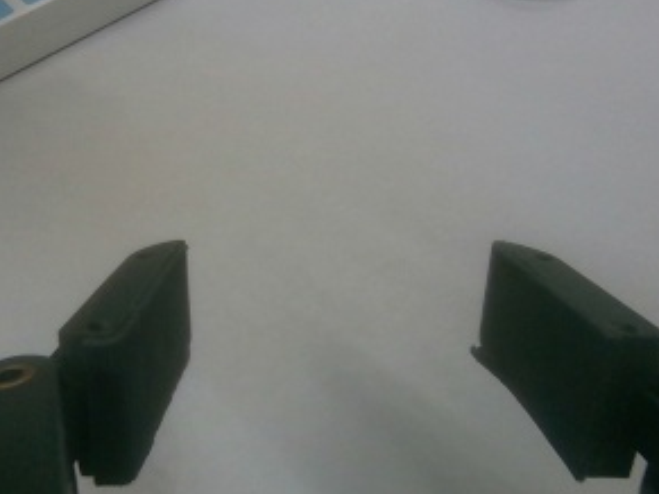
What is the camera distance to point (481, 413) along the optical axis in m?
0.152

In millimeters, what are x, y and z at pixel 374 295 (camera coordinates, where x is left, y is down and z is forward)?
(-16, 17, 177)

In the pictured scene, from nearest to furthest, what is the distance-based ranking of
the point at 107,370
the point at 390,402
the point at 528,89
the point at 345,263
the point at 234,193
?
the point at 107,370, the point at 390,402, the point at 345,263, the point at 234,193, the point at 528,89

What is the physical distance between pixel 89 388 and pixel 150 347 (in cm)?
1.1

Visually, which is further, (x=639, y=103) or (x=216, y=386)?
(x=639, y=103)

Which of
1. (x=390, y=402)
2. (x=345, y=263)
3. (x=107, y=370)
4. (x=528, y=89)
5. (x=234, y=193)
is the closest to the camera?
(x=107, y=370)

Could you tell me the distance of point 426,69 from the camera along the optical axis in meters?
0.245

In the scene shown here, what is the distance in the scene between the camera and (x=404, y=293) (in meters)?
0.177

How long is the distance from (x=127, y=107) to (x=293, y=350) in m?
0.163

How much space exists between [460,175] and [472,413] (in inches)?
3.78

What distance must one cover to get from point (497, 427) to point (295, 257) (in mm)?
89

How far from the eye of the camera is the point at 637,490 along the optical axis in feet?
0.454

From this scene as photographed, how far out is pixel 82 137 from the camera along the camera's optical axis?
0.782 ft

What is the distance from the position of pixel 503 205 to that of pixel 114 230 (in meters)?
0.159

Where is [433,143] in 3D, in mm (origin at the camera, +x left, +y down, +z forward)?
(-45, -45, 216)

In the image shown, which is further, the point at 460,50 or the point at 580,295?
the point at 460,50

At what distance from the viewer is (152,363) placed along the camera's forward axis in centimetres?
7.6

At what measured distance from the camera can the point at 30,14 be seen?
10.47 inches

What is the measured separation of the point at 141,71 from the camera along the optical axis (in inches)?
10.41

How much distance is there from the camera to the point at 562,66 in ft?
0.777

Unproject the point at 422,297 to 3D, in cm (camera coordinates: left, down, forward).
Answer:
(-3.2, 1.8, 17.6)

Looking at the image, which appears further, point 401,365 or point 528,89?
point 528,89

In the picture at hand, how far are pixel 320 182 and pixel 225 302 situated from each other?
0.216 ft
